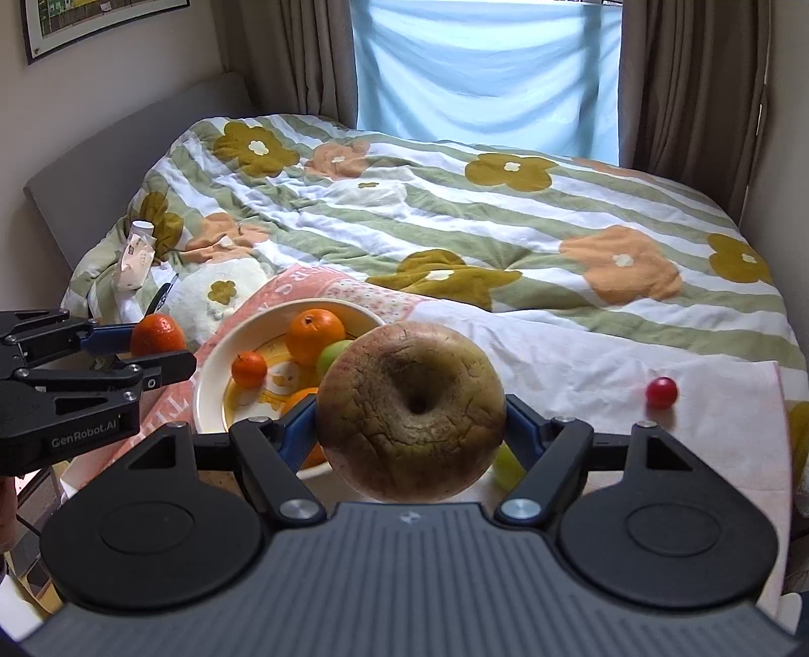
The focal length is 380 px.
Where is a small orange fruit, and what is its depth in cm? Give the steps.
Pixel: (316, 329)
Edge pixels: (290, 354), (335, 315)
Size in the image = √((335 - 290)² + (354 - 315)²) = 60 px
True size ≈ 5.7 cm
Depth = focal length × true size / size in the image = 380 × 5.7 / 60 = 36.1 cm
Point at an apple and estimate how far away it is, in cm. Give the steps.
Pixel: (411, 402)
Edge pixels: (316, 405), (505, 420)
Size in the image = √((505 - 316)² + (420 - 405)²) = 190 px
True size ≈ 5.8 cm
Depth = focal length × true size / size in the image = 380 × 5.8 / 190 = 11.6 cm
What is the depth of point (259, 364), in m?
0.335
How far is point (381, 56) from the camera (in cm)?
134.0
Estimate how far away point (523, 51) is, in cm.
114.3
